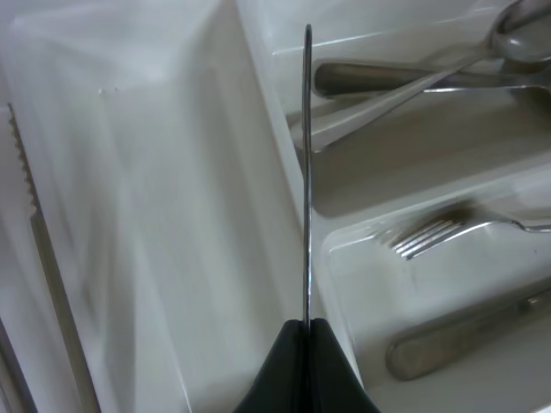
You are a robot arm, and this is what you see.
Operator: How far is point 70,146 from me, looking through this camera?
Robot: 17.0 cm
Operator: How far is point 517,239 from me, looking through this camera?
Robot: 19.7 cm
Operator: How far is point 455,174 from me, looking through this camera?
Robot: 17.9 cm
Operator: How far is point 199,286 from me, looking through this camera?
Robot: 18.3 cm
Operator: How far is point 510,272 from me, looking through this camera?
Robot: 19.6 cm
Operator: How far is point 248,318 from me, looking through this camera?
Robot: 18.4 cm
